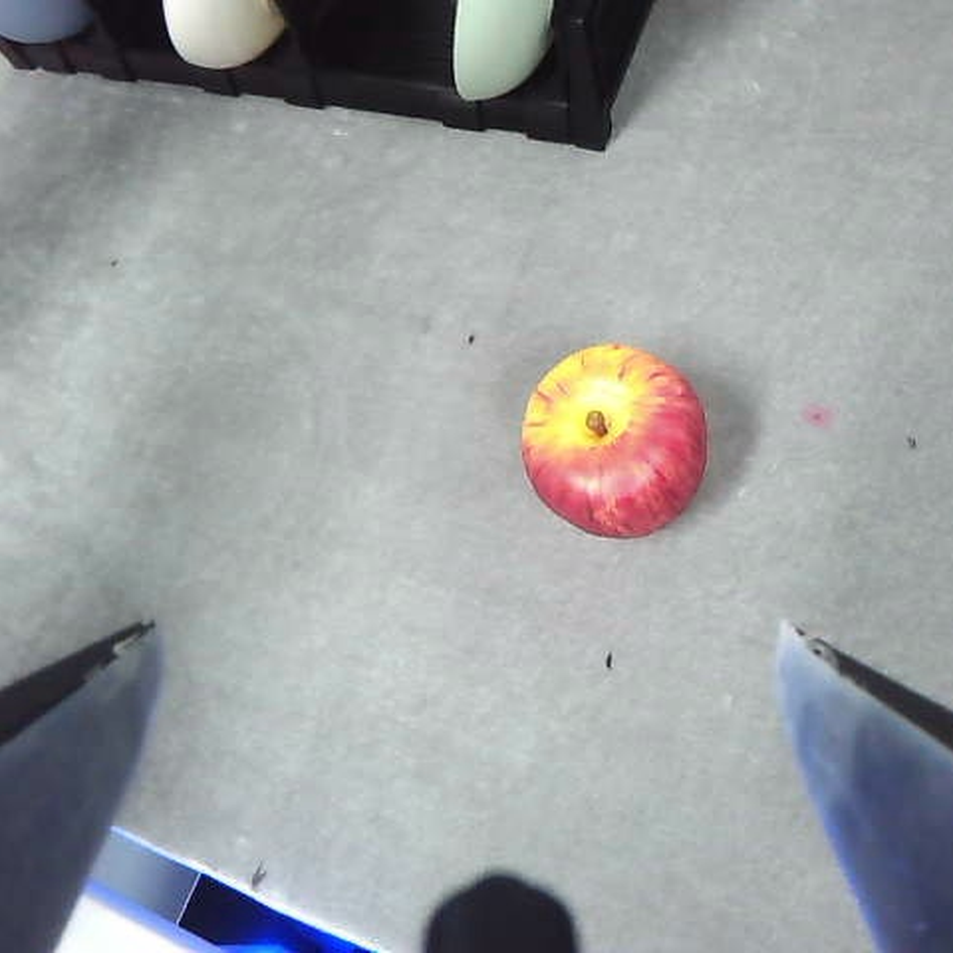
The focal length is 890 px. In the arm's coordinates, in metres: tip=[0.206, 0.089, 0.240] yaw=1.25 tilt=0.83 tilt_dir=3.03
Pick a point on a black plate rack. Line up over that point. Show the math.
Black plate rack: at (358, 54)
Going straight down, the gripper lands at: (618, 796)
Error right in the picture: about -0.120 m
Error up in the picture: about 0.383 m
Picture right, in the arm's axes = (cos(yaw), sin(yaw)) = (cos(1.25), sin(1.25)) = (0.315, 0.949)
Picture up, in the arm's axes = (-sin(yaw), cos(yaw)) = (-0.949, 0.315)
Move = error right * picture right + error up * picture up = -0.120 * (0.315, 0.949) + 0.383 * (-0.949, 0.315) = (-0.401, 0.007) m
New position = tip + move = (0.206, 0.089) + (-0.401, 0.007) = (-0.195, 0.096) m
Length of the move = sqrt((-0.401)^2 + 0.007^2) = 0.401 m
Already lined up (within 0.02 m)? 0.401 >= 0.02, so no
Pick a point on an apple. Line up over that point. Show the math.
Apple: at (614, 421)
Going straight down, the gripper lands at: (618, 796)
Error right in the picture: about 0.010 m
Error up in the picture: about 0.126 m
Picture right, in the arm's axes = (cos(yaw), sin(yaw)) = (cos(1.25), sin(1.25)) = (0.315, 0.949)
Picture up, in the arm's axes = (-sin(yaw), cos(yaw)) = (-0.949, 0.315)
Move = error right * picture right + error up * picture up = 0.010 * (0.315, 0.949) + 0.126 * (-0.949, 0.315) = (-0.116, 0.049) m
New position = tip + move = (0.206, 0.089) + (-0.116, 0.049) = (0.090, 0.138) m
Length of the move = sqrt((-0.116)^2 + 0.049^2) = 0.126 m
Already lined up (within 0.02 m)? 0.126 >= 0.02, so no
